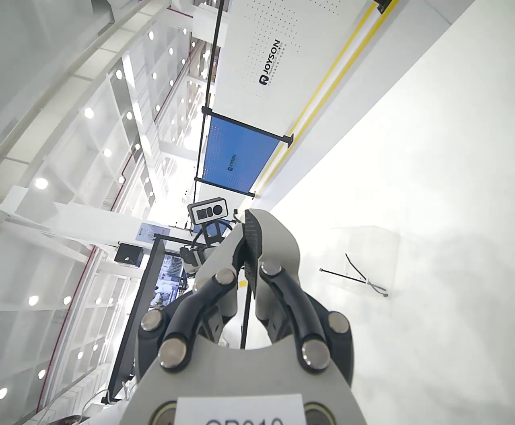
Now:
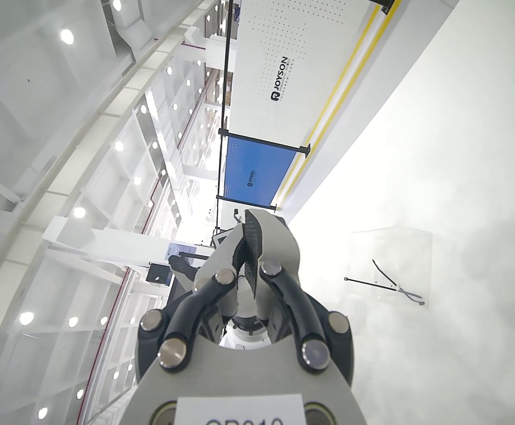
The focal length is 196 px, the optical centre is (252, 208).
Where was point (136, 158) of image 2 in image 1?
[107, 128]
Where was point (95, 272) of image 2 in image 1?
[58, 248]
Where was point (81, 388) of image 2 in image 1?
[43, 369]
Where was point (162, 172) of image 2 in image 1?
[136, 146]
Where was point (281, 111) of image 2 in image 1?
[268, 96]
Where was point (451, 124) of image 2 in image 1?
[432, 137]
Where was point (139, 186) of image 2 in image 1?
[109, 159]
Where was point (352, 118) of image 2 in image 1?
[336, 113]
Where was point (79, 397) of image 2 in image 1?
[40, 377]
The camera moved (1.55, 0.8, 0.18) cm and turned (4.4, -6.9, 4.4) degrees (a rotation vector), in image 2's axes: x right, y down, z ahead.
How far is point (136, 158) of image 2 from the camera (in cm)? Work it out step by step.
In image 1: (107, 128)
Lens distortion: too large to triangulate
Depth ~ 353.3 cm
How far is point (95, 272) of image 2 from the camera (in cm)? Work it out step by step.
In image 1: (58, 248)
Lens distortion: too large to triangulate
Depth ~ 284.3 cm
